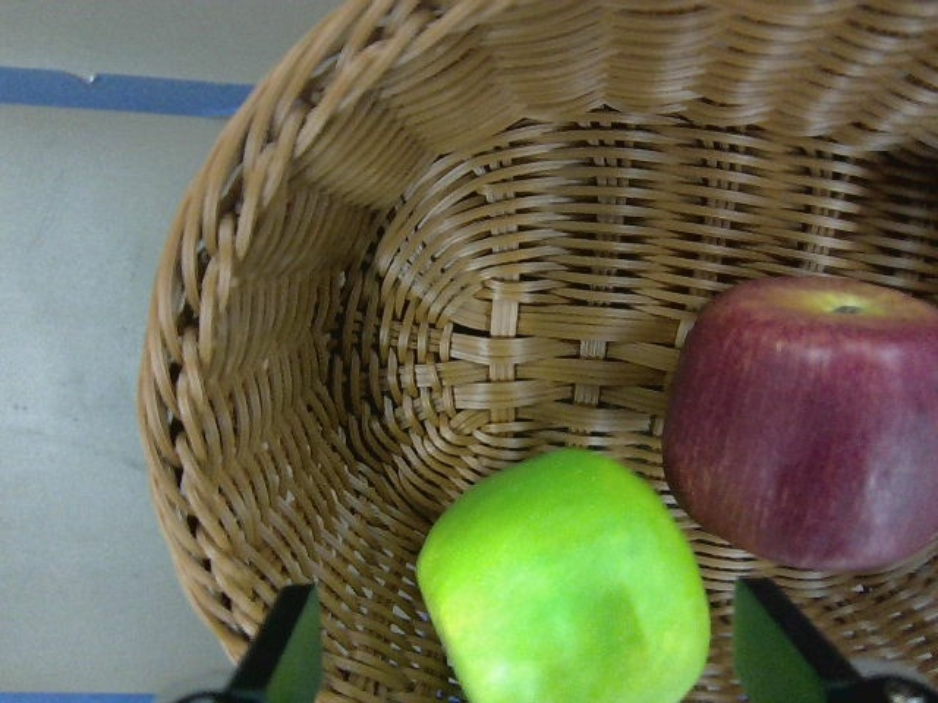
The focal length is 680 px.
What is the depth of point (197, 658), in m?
0.27
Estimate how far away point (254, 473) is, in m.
0.18
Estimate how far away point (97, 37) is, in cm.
18.6
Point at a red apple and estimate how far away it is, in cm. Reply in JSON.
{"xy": [799, 443], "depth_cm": 16.8}
